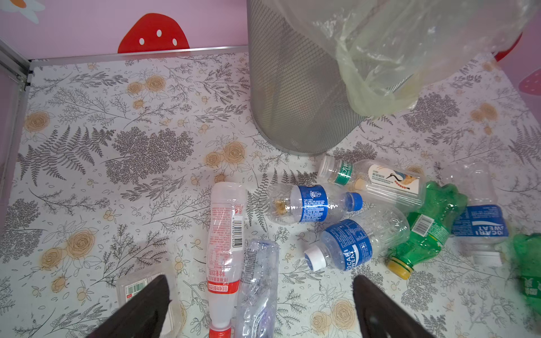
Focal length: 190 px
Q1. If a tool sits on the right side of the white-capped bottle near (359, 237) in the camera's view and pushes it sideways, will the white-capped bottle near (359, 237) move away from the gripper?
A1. No.

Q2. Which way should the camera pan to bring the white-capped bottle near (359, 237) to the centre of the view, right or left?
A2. Right.

